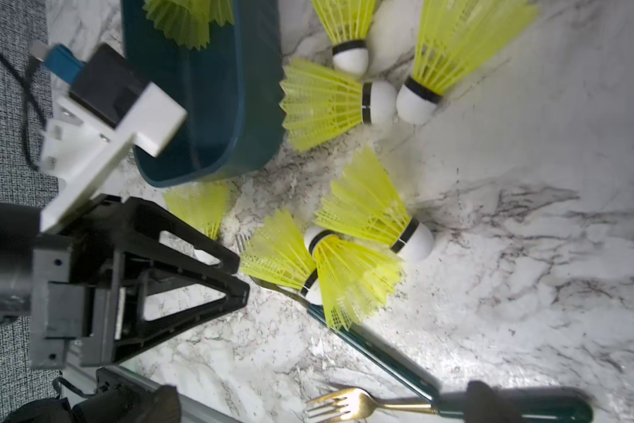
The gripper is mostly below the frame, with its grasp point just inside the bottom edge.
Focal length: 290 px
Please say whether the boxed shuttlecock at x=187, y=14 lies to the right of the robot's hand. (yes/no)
No
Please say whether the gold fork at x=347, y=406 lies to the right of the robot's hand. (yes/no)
Yes
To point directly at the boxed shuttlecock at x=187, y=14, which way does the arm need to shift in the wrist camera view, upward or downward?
up
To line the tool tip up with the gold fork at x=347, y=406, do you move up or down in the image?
down
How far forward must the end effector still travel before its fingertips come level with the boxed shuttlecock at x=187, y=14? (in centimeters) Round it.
30
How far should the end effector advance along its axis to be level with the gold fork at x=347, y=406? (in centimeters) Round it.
10
